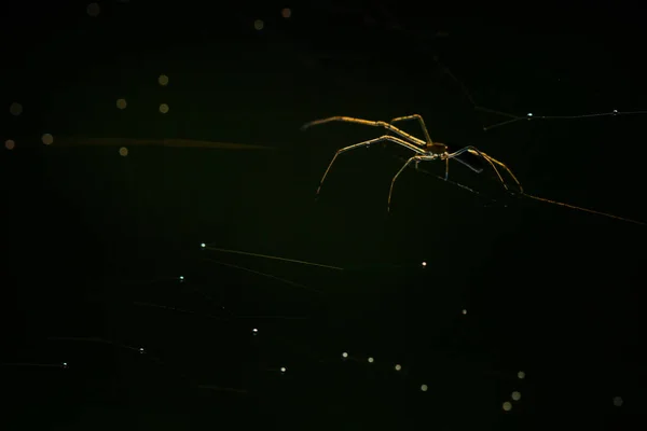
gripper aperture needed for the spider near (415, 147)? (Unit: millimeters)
12 mm.

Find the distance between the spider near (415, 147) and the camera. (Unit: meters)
0.096 m.

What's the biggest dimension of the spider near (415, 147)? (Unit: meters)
0.028 m.

